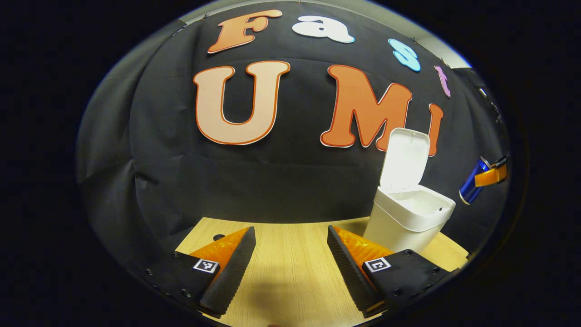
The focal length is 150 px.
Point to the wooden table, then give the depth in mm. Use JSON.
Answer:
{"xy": [295, 272], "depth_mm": 351}

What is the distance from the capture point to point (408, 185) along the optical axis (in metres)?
0.358

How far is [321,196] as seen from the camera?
1.793 feet

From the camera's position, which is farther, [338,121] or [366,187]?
[366,187]

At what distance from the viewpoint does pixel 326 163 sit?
48.3 cm

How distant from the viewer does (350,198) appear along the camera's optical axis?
558 mm

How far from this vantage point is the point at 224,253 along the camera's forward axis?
0.279 ft

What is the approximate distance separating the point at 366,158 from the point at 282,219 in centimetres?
44.4

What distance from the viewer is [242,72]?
1.118ft

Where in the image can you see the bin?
(408, 220)

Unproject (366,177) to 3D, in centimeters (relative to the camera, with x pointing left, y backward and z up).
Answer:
(-30.2, -51.4, -5.1)

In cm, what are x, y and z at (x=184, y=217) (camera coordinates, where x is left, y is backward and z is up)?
(46.6, -47.9, -25.9)

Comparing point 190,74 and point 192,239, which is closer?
point 190,74

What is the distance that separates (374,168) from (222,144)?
563 mm

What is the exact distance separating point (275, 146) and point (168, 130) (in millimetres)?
407

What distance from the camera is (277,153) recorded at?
0.463 m

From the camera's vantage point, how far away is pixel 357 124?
1.381 feet

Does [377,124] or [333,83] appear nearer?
[333,83]

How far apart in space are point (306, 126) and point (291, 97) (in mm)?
107

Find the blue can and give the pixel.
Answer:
(472, 181)
